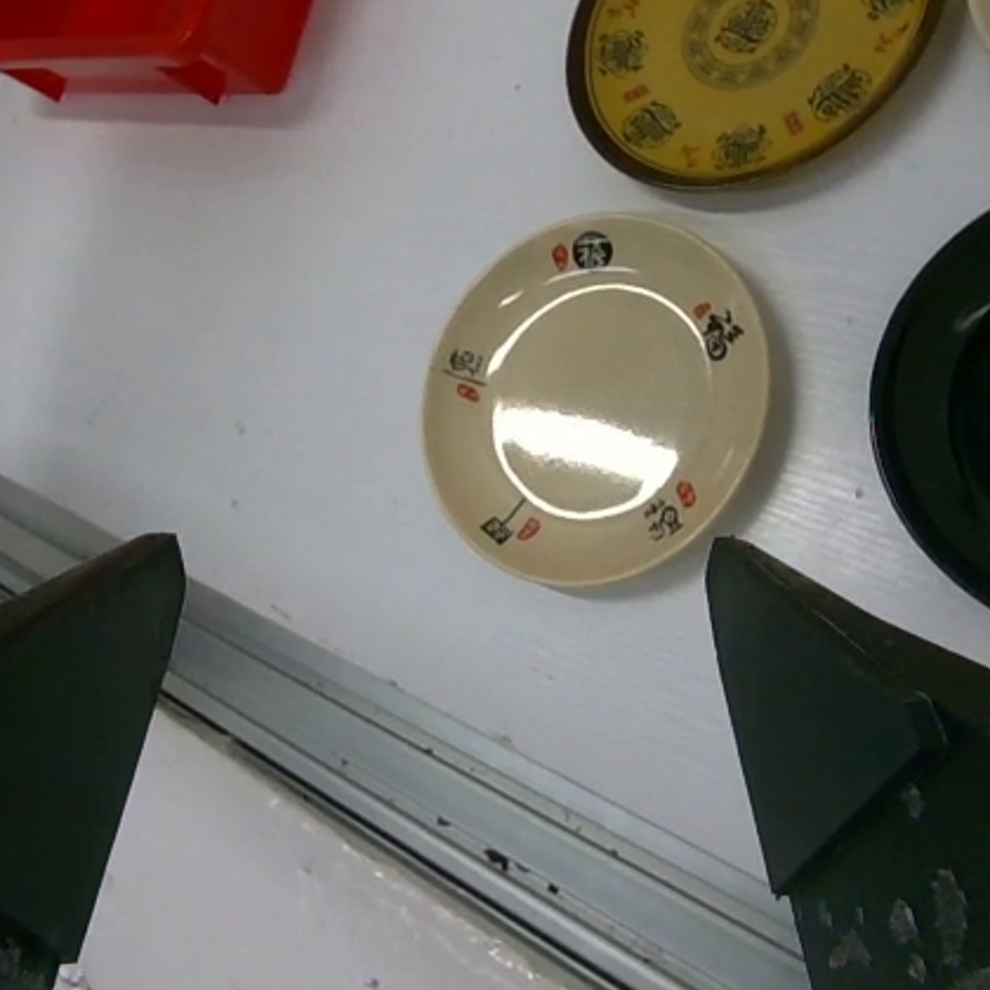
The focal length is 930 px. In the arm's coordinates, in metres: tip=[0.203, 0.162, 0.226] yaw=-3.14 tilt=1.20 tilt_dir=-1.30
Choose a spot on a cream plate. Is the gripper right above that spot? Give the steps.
Cream plate: at (599, 375)
Where the gripper would land: (801, 621)
Gap right in the image ≈ -0.073 m
Gap up in the image ≈ 0.100 m
Image right, in the arm's axes = (cos(yaw), sin(yaw)) = (cos(-3.14), sin(-3.14)) = (-1.000, -0.002)
Image up, in the arm's axes = (-sin(yaw), cos(yaw)) = (0.002, -1.000)
Move = gap right × image right + gap up × image up = -0.073 × (-1.000, -0.002) + 0.100 × (0.002, -1.000) = (0.073, -0.100) m
New position = tip + move = (0.203, 0.162) + (0.073, -0.100) = (0.276, 0.062) m
Distance to move = √(0.073² + (-0.100)²) = 0.124 m
Lined up (within 0.02 m)? 0.124 ≥ 0.02, so no
